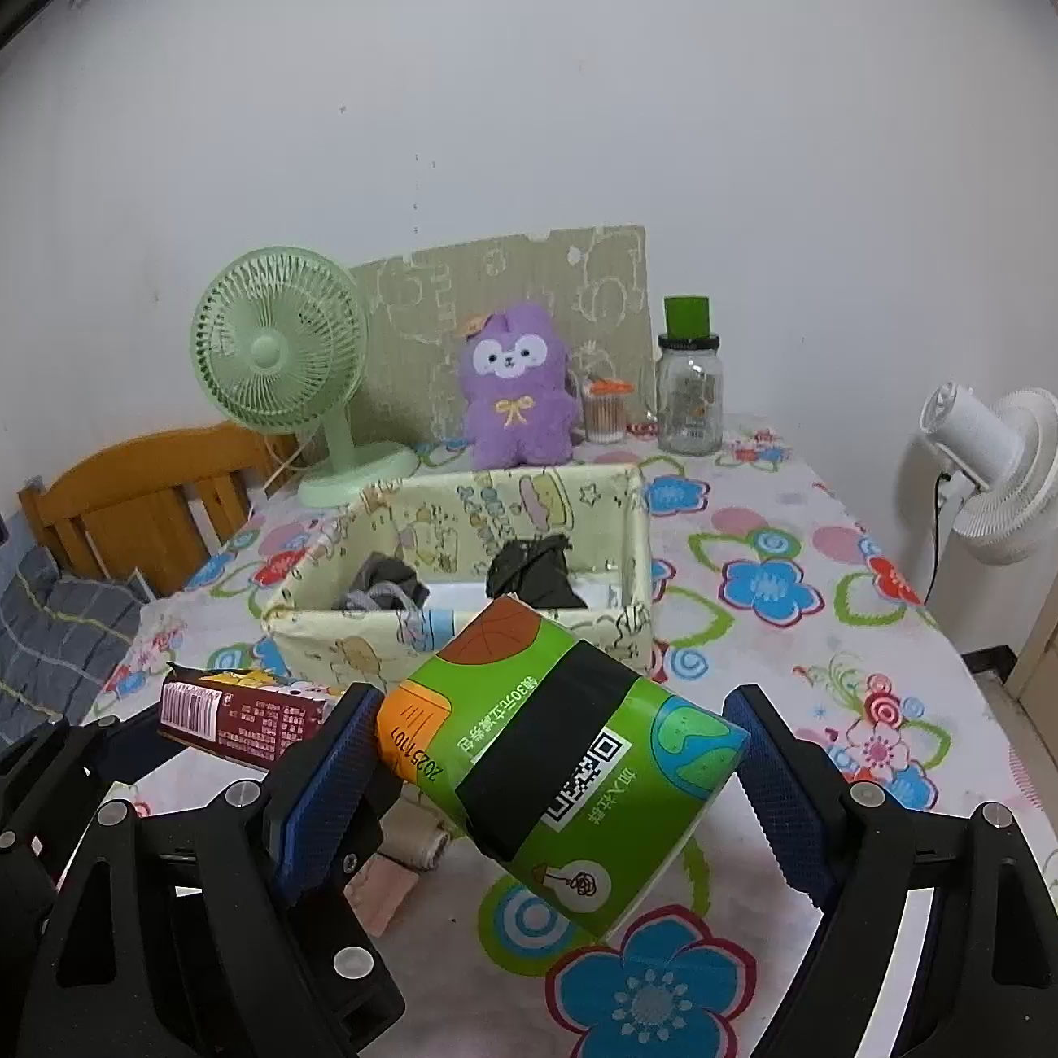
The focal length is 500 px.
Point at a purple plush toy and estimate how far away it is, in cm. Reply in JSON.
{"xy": [520, 417], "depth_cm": 56.0}
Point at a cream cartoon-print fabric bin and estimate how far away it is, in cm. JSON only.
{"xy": [443, 523], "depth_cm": 35.4}
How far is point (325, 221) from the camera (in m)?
0.53
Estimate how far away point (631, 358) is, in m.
0.65
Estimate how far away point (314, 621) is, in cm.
21.8
